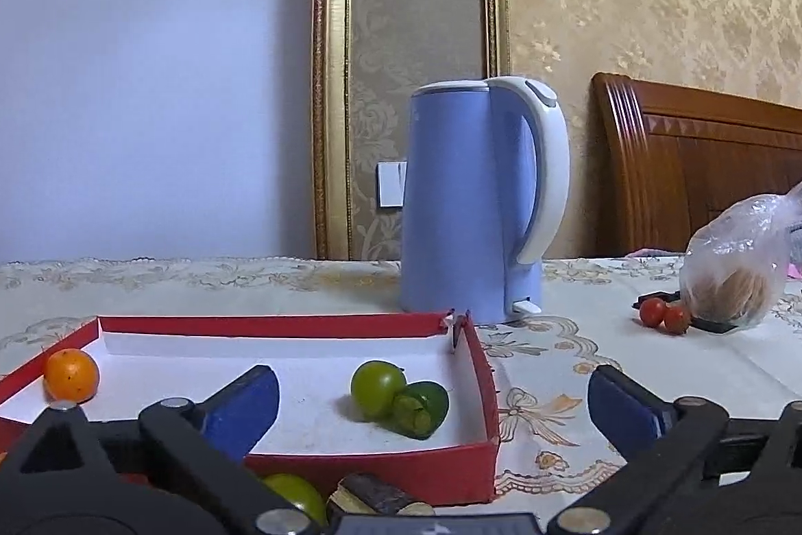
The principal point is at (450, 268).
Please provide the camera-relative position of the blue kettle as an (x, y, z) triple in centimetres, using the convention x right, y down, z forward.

(5.0, -8.4, 47.0)

